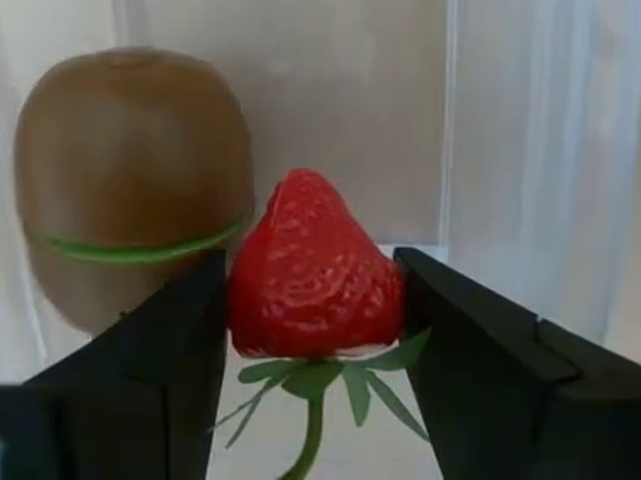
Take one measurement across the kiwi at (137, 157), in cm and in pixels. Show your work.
Actual span ≈ 5.3 cm
Edge pixels: (25, 235), (232, 92)
Apparent span = √((232 - 25)² + (235 - 92)²) = 252 px
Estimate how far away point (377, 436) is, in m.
0.154
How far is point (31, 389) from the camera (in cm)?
3.5
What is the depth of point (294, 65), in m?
0.134
